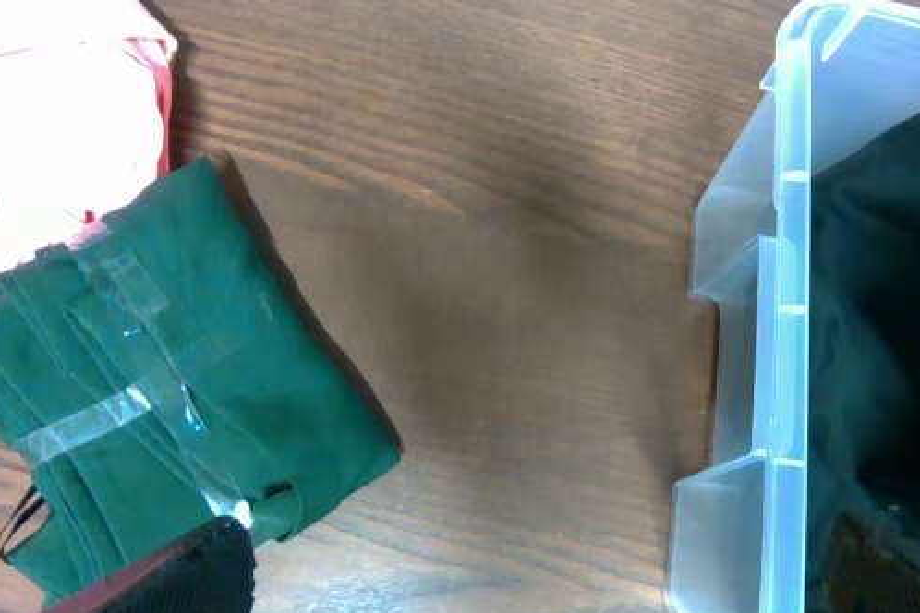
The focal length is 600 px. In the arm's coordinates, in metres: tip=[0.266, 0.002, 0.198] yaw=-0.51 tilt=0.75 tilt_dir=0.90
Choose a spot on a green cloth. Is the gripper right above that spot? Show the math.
Green cloth: at (154, 311)
Going straight down, the gripper lands at: (458, 518)
Offset right in the image ≈ -0.135 m
Offset up in the image ≈ 0.083 m
Image right, in the arm's axes = (cos(yaw), sin(yaw)) = (cos(-0.51), sin(-0.51)) = (0.873, -0.488)
Image up, in the arm's axes = (-sin(yaw), cos(yaw)) = (0.488, 0.873)
Move = offset right * image right + offset up * image up = -0.135 * (0.873, -0.488) + 0.083 * (0.488, 0.873) = (-0.077, 0.138) m
Goal = tip + move = (0.266, 0.002) + (-0.077, 0.138) = (0.189, 0.140) m
Distance to move = sqrt((-0.077)^2 + 0.138^2) = 0.158 m
Lined up (within 0.02 m)? 0.158 >= 0.02, so no
